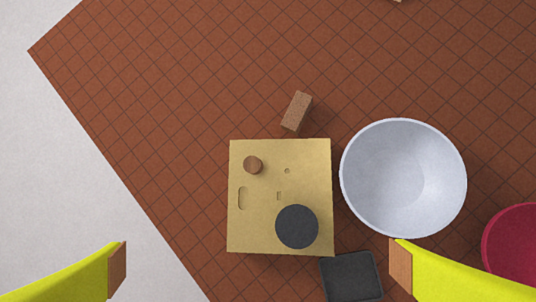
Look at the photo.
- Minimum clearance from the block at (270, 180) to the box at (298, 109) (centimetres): 1.1
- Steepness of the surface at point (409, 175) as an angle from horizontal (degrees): 0
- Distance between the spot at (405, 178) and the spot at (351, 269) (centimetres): 12.7
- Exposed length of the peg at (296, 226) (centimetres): 1.6
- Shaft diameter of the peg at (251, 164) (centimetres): 2.1
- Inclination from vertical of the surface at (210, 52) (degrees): 90
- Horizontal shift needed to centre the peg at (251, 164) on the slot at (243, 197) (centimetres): 4.0
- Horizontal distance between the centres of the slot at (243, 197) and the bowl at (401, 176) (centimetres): 18.0
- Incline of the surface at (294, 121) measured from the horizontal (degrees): 1
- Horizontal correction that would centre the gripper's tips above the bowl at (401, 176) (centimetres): 12.7
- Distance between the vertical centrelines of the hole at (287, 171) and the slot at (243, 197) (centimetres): 6.1
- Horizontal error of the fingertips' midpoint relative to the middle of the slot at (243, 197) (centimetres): 6.6
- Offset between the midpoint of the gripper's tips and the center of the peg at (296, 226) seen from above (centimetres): 0.6
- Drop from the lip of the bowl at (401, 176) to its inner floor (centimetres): 4.2
